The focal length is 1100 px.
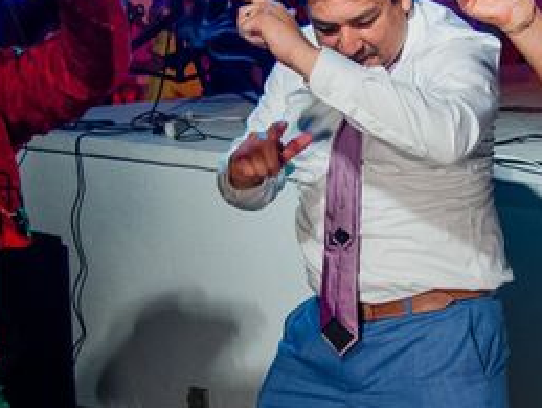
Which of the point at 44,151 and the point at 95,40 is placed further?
the point at 44,151

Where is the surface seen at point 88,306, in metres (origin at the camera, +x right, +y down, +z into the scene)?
(-0.73, 0.41, 4.51)

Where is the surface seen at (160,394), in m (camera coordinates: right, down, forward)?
(-0.42, 0.73, 4.28)

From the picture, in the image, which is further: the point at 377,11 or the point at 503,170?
the point at 503,170

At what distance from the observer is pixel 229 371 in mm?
3999

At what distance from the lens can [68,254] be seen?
4459mm

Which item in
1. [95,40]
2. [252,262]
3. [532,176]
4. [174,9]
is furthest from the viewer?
[174,9]

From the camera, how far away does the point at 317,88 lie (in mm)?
1927

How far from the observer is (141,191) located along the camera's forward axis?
4189 mm

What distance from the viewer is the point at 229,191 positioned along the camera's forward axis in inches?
94.0

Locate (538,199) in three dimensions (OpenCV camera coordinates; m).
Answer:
(0.75, -0.01, 3.04)

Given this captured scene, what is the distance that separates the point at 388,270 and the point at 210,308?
1874 millimetres

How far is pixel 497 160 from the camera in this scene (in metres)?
3.46

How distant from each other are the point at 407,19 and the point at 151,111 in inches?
110

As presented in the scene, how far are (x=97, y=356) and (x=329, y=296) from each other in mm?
2442

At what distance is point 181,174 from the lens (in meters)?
4.05

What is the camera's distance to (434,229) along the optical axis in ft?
7.30

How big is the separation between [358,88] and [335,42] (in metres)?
0.37

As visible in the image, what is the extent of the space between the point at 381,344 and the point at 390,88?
1.86 ft

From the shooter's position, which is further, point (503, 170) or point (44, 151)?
point (44, 151)

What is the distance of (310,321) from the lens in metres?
2.37

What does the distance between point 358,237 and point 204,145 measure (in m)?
1.87

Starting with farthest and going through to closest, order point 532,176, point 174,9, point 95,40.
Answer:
1. point 174,9
2. point 532,176
3. point 95,40
